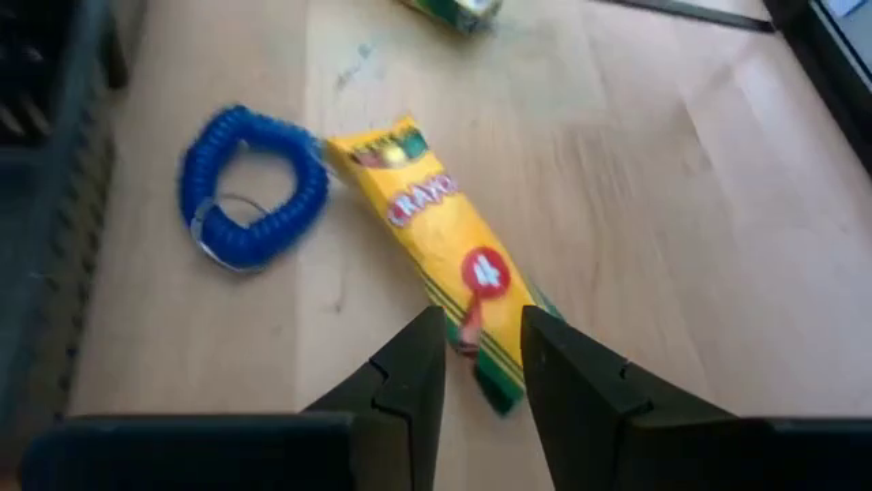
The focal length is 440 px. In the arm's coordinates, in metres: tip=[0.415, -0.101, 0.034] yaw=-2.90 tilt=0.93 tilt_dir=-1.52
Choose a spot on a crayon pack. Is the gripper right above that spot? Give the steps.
Crayon pack: at (432, 253)
Spot straight below the gripper: (466, 338)
Gap right in the picture ≈ -0.011 m
Gap up in the picture ≈ 0.021 m
Picture right, in the arm's axes = (cos(yaw), sin(yaw)) = (cos(-2.90), sin(-2.90)) = (-0.971, -0.239)
Picture up, in the arm's axes = (-sin(yaw), cos(yaw)) = (0.239, -0.971)
Move = gap right × picture right + gap up × picture up = -0.011 × (-0.971, -0.239) + 0.021 × (0.239, -0.971) = (0.016, -0.018) m
Target = tip + move = (0.415, -0.101) + (0.016, -0.018) = (0.431, -0.119) m
Length of the move = √(0.016² + (-0.018)²) = 0.024 m
Lined up (within 0.02 m)? 0.024 ≥ 0.02, so no
